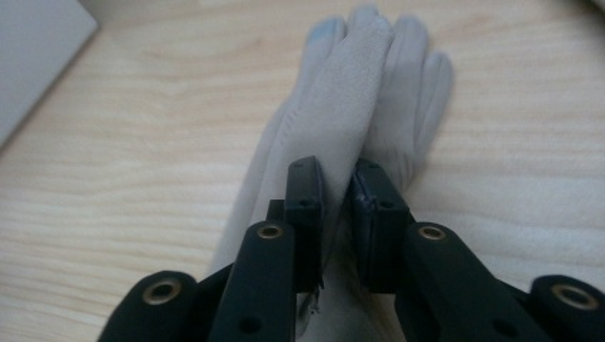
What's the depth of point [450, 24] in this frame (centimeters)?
16.4 cm.
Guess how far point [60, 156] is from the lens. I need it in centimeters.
19.3 cm.
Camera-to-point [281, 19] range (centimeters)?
20.9 cm.
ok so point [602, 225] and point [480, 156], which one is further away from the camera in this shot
Point [480, 156].
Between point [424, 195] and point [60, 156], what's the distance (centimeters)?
21.3 cm.
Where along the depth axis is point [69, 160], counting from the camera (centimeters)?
18.9 cm.
